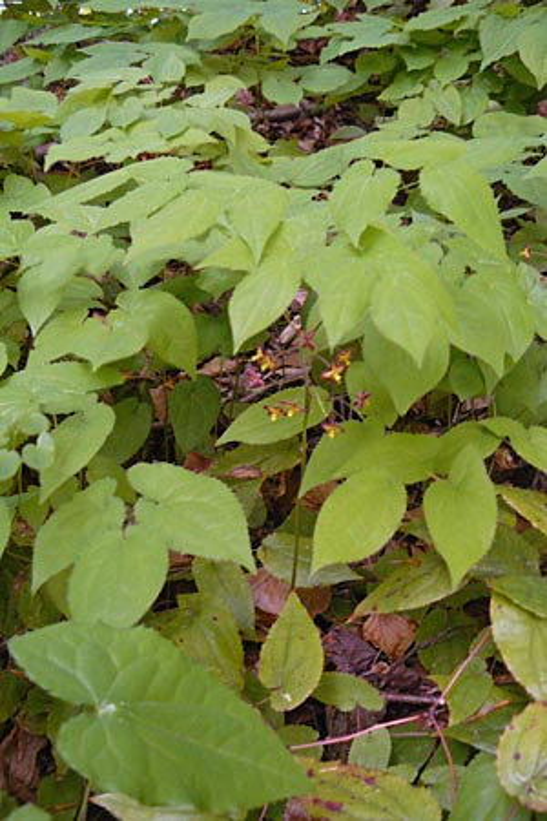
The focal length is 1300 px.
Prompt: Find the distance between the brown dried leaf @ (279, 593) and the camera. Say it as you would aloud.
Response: seventy-one centimetres

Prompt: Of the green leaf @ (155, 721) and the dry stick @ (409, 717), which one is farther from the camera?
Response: the dry stick

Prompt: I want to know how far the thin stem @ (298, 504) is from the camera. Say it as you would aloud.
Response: seventy centimetres

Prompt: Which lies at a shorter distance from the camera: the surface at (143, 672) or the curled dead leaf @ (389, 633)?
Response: the surface at (143, 672)

